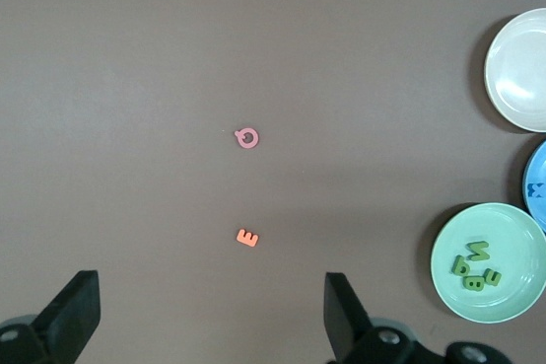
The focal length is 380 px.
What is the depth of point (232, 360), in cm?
64.1
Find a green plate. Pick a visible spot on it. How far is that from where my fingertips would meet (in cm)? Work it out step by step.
Where the fingertips would meet: pixel (211, 293), depth ≈ 16.4 cm
Green plate: pixel (515, 253), depth ≈ 64.1 cm
Forward = object depth - fingertip depth = 64.1 - 16.4 = 47.7 cm
Right of the fingertips ≈ 48.5 cm
Down from the fingertips ≈ 11.4 cm
Total distance = √(forward² + right² + down²) = √(47.7² + 48.5² + 11.4²) = 69.0 cm
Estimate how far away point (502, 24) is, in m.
0.634
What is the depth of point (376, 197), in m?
0.638
